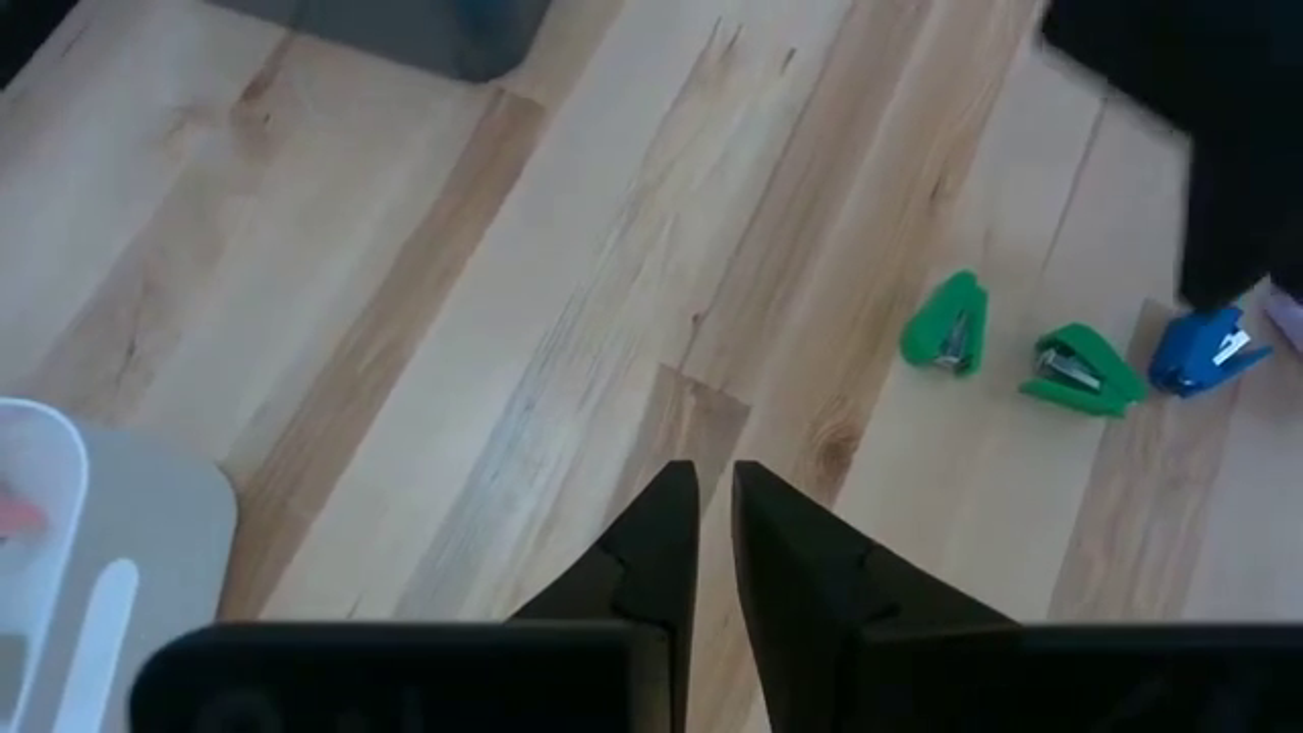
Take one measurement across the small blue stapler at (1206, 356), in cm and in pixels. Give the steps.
Actual size ≈ 2.9 cm
Endpoints: (1182, 317), (1221, 381)
Size in pixels = sqrt((1221 - 1182)^2 + (381 - 317)^2) = 75 px
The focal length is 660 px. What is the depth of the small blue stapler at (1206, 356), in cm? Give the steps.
Depth = focal length * actual size / size in pixels = 660 * 2.9 / 75 = 25.5 cm
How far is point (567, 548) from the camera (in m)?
0.25
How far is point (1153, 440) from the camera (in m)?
0.26
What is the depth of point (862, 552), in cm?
7.2
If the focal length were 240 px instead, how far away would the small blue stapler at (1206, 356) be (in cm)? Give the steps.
Depth = focal length * actual size / size in pixels = 240 * 2.9 / 75 = 9.3 cm
